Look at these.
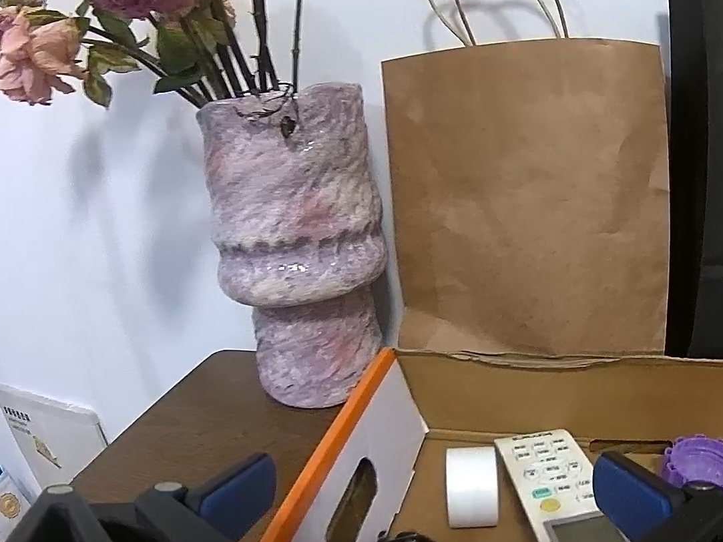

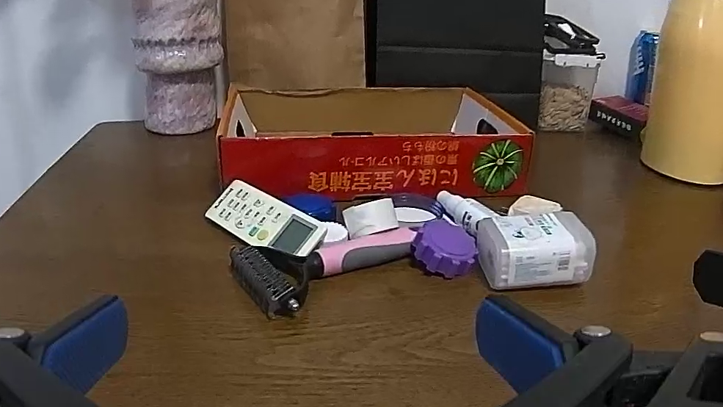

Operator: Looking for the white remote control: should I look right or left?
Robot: left
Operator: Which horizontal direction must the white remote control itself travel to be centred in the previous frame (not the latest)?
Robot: left
